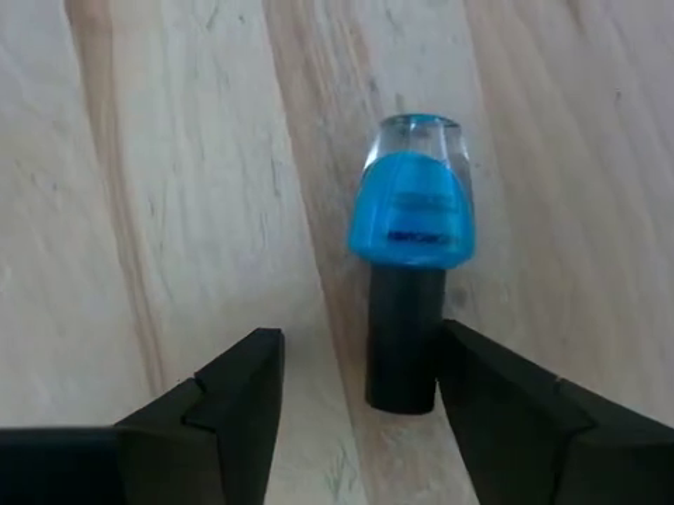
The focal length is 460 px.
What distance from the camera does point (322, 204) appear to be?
0.11 m

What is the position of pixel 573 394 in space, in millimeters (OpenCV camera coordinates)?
(36, 22, 70)

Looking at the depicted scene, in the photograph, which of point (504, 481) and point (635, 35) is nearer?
point (504, 481)

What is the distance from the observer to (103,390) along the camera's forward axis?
11.0cm

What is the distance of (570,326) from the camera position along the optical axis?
0.11 m

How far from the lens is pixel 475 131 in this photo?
107 millimetres

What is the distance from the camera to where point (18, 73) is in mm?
107

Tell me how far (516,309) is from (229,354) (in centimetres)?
6.7

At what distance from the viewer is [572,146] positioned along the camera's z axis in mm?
107

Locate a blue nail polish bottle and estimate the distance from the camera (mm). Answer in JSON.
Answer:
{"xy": [413, 211], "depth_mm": 92}

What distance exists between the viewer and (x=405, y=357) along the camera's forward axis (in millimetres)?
97

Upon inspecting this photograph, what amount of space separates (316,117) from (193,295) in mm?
52

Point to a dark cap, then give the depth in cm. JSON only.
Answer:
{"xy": [406, 352], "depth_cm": 9.7}

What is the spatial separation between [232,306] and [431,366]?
0.05 meters

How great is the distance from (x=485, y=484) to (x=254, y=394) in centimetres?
4.6

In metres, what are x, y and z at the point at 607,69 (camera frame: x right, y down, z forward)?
(0.061, -0.042, 0.106)

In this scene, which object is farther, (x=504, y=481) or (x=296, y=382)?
(x=296, y=382)

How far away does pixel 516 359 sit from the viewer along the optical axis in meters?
0.08
